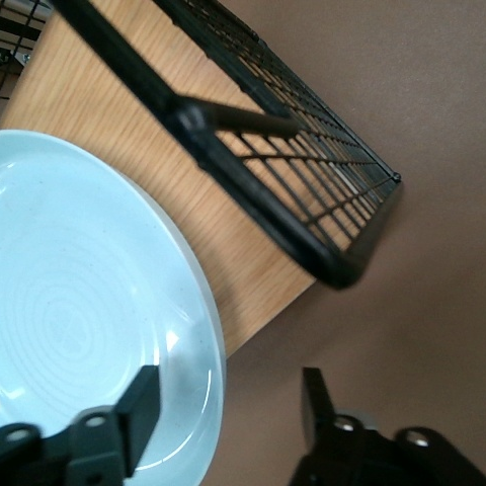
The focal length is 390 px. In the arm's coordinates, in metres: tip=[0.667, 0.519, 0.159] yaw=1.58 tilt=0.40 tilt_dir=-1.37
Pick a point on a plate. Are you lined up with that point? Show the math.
Plate: at (68, 282)
Spot straight below the gripper: (232, 387)
Offset right in the picture: about -0.082 m
Offset up in the picture: about 0.039 m
Picture right, in the arm's axes = (cos(yaw), sin(yaw)) = (cos(1.58), sin(1.58)) = (-0.009, 1.000)
Picture up, in the arm's axes = (-sin(yaw), cos(yaw)) = (-1.000, -0.009)
Move = offset right * picture right + offset up * picture up = -0.082 * (-0.009, 1.000) + 0.039 * (-1.000, -0.009) = (-0.038, -0.082) m
New position = tip + move = (0.667, 0.519) + (-0.038, -0.082) = (0.629, 0.437) m
Distance to move = sqrt((-0.038)^2 + (-0.082)^2) = 0.090 m
Lined up (within 0.02 m)? 0.090 >= 0.02, so no
